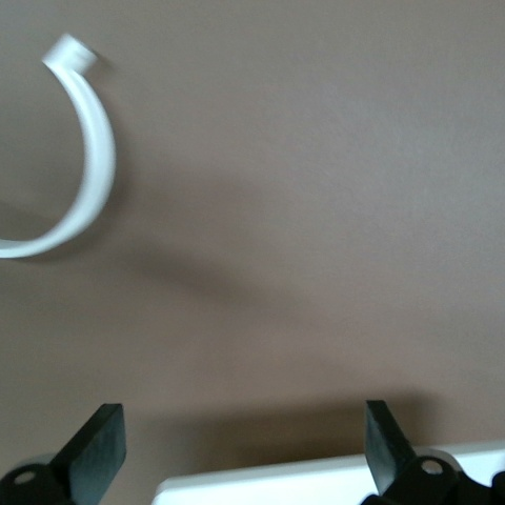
**In this picture, the white curved strip at (69, 58) is left of the gripper or right?**
Relative to my fingers, the white curved strip at (69, 58) is on my left.

**As viewed from the wrist camera, by how much is the white curved strip at (69, 58) above or below the gripper's line? A rough figure will do.**
The TCP, moving up or down in the tool frame to center on the white curved strip at (69, 58), needs to go 19 cm up.

**Guess how far the white curved strip at (69, 58) is from the lens. A rough figure will do.**
The range from the camera to the white curved strip at (69, 58) is 27 cm.

